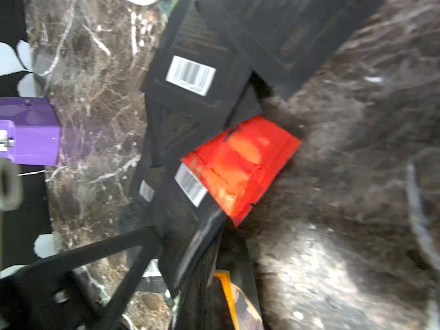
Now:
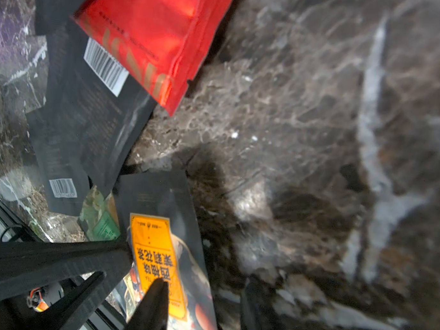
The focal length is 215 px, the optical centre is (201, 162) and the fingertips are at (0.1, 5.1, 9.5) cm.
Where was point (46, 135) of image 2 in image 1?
[134, 224]
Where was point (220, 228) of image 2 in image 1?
[309, 301]
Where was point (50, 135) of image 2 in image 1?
[139, 224]
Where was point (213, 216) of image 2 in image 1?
[301, 290]
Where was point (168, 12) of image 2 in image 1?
[240, 158]
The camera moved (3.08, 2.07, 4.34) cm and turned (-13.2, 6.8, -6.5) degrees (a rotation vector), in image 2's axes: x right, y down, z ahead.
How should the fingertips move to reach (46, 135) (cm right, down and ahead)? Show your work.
Same point in image 1: (134, 224)
Lens distortion: small
With the camera's turn undone = (134, 224) rotated by (13.2, -6.8, 6.5) degrees = (104, 165)
Parallax in x = 104 - 46 = 58 px
Pixels from centre = 104 - 201 = -97 px
Depth = (focal length × move right - pixels from centre × move ahead) / parallax = (215 × 3.08 - (-97) × 4.34) / 58 = (662.2 - (-420.98)) / 58 = 1083.18 / 58 = 18.7 cm
Right of the camera = (x - centre x) × depth / focal length = (46 - 201) × 18.7 / 215 = -13.5 cm
Down from the camera = (y - centre y) × depth / focal length = (135 - 162) × 18.7 / 215 = -2.3 cm
From the fingertips = (right, down, depth) - fingertips = (-13.5, -2.3, 18.7) - (0.1, 5.1, 9.5) = (-13.6, -7.4, 9.2) cm
Between the fingers? no
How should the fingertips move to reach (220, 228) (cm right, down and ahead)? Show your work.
Same point in image 1: (309, 301)
Lens distortion: small
With the camera's turn undone = (309, 301) rotated by (13.2, -6.8, 6.5) degrees = (258, 243)
Parallax in x = 258 - 220 = 38 px
Pixels from centre = 258 - 201 = 57 px
Depth = (focal length × move right - pixels from centre × move ahead) / parallax = (215 × 3.08 - 57 × 4.34) / 38 = (662.2 - 247.38) / 38 = 414.82 / 38 = 10.9 cm
Right of the camera ≈ 1.0 cm
Down from the camera ≈ 3.1 cm
From the fingertips = (right, down, depth) - fingertips = (1.0, 3.1, 10.9) - (0.1, 5.1, 9.5) = (0.9, -2.0, 1.4) cm
Between the fingers? no
